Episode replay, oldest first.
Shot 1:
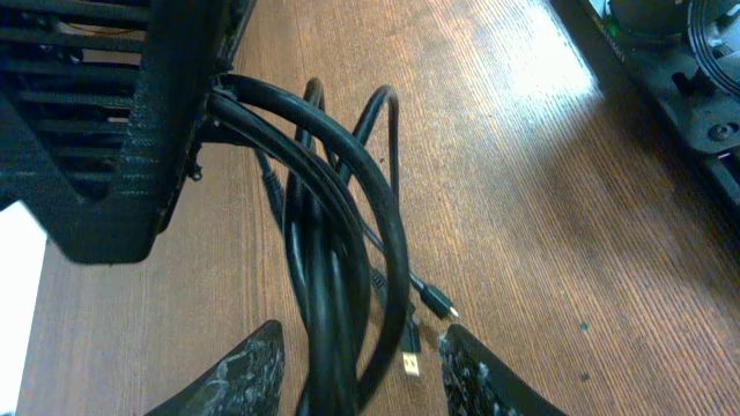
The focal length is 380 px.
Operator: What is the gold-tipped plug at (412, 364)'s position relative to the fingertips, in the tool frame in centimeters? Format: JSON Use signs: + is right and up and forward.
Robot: {"right_cm": 3.0, "up_cm": -14.3, "forward_cm": 11.8}
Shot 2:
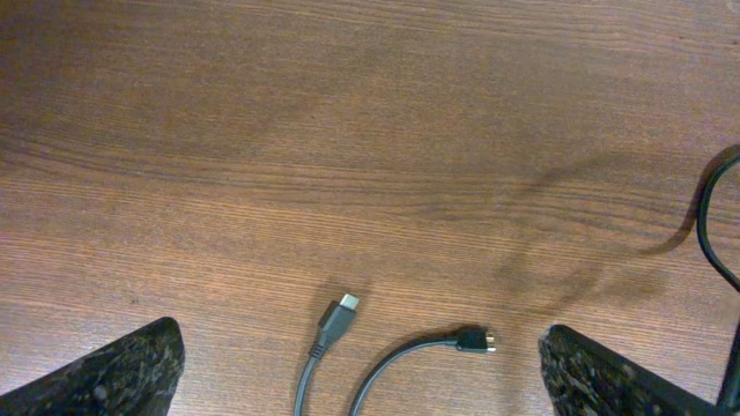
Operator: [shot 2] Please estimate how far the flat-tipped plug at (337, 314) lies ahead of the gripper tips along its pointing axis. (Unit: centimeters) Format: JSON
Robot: {"answer_cm": 13.2}
